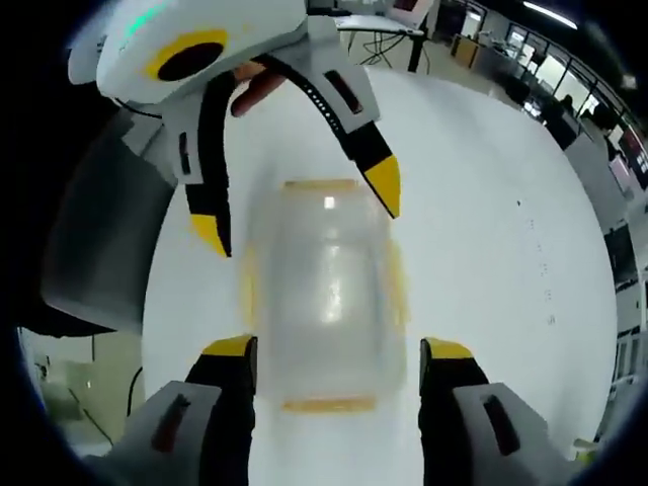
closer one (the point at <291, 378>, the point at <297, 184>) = The point at <291, 378>.
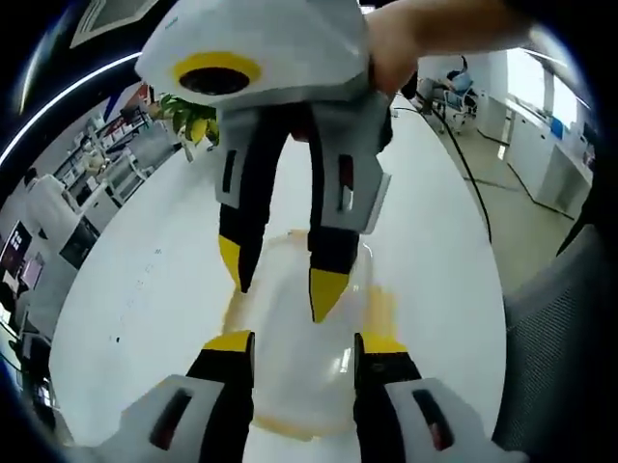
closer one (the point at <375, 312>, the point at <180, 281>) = The point at <375, 312>.
